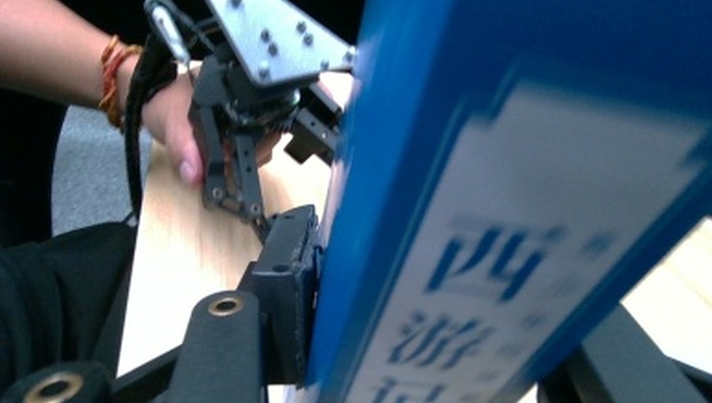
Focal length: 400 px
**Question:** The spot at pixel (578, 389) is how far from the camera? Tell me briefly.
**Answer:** 0.058 m, roughly.

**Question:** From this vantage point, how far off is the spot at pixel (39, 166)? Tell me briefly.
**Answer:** The spot at pixel (39, 166) sits about 0.408 m away.

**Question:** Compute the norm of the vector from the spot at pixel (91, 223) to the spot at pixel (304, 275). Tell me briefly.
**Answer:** It comes to 1.269 m.

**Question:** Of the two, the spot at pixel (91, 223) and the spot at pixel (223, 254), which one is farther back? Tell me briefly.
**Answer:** The spot at pixel (91, 223) is deeper.

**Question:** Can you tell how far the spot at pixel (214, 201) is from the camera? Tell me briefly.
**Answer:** Approximately 0.219 m.

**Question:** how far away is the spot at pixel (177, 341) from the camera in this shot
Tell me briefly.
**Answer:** Around 0.220 m.

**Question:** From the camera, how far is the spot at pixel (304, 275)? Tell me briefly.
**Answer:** 0.077 m.

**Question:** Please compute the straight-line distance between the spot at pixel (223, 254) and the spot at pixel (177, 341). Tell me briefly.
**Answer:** 0.069 m or so.

